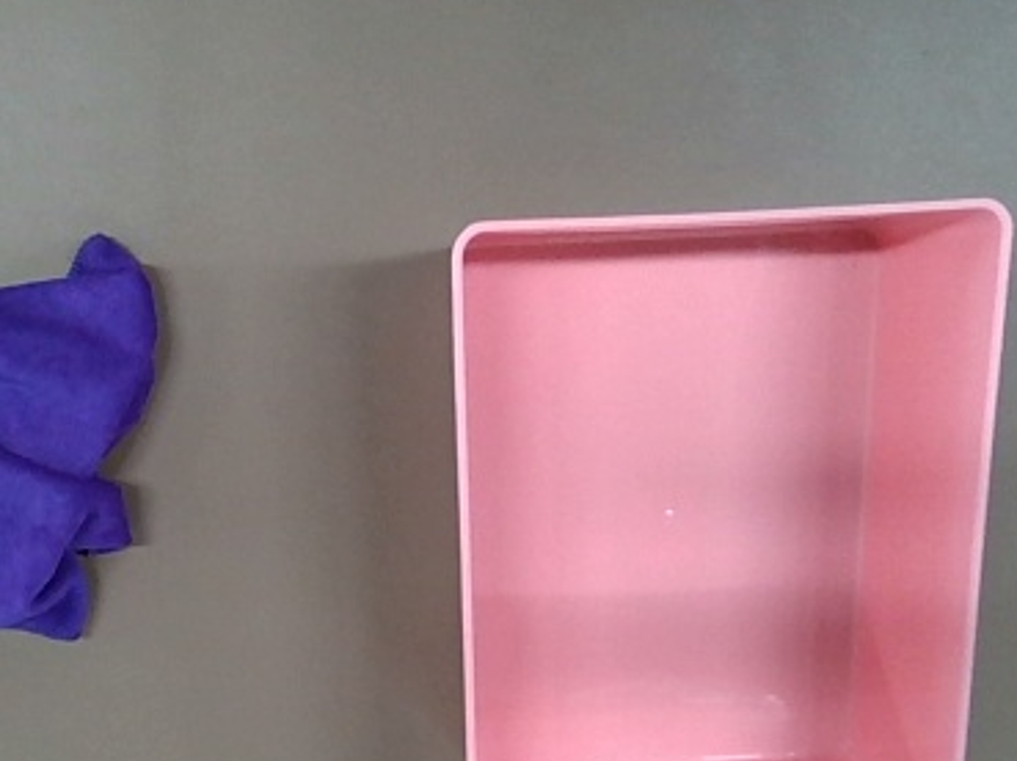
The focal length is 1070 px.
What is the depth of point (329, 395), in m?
0.568
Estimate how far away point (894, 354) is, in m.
0.544
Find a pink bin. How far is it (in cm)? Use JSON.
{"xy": [723, 414], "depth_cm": 56.5}
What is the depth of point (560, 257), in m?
0.547
